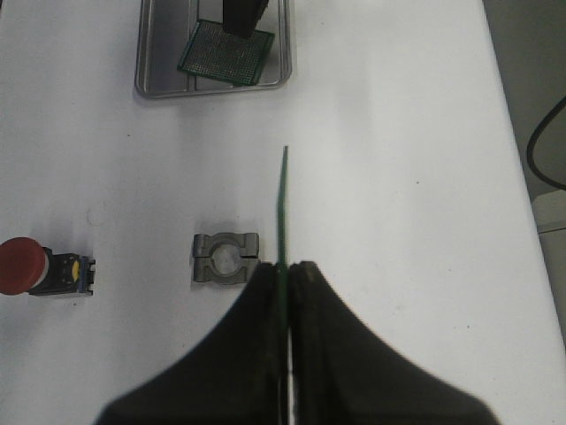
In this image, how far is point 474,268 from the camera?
1.079 ft

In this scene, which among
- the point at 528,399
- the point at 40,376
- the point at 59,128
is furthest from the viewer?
the point at 59,128

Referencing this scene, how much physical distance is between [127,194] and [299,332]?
12.43 inches

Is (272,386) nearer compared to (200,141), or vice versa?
(272,386)

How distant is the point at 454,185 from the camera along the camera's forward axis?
0.35 meters

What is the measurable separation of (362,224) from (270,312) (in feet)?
0.86

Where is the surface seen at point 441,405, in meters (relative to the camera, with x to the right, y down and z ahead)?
(0.021, 0.028, 0.058)

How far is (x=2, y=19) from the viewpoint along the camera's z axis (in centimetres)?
45.6

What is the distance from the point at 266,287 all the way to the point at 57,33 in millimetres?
445

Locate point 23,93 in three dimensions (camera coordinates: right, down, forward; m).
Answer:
(-0.252, -0.096, 0.424)

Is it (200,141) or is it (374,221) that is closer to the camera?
(374,221)

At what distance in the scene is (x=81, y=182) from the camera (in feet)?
1.27

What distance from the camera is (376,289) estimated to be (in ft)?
1.09

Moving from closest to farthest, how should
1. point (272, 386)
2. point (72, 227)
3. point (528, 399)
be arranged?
1. point (272, 386)
2. point (528, 399)
3. point (72, 227)

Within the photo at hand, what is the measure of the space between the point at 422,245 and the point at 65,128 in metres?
0.33

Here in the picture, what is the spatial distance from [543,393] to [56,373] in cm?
35.5

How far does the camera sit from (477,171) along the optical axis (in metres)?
0.35

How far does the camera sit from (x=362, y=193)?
1.172 ft

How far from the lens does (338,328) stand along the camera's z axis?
8.5 cm

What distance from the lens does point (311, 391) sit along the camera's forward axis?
79 mm

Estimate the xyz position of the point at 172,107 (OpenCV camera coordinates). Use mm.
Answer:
(-103, -79, 402)

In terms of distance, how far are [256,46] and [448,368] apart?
0.31 metres

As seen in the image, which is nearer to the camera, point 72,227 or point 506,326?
point 506,326
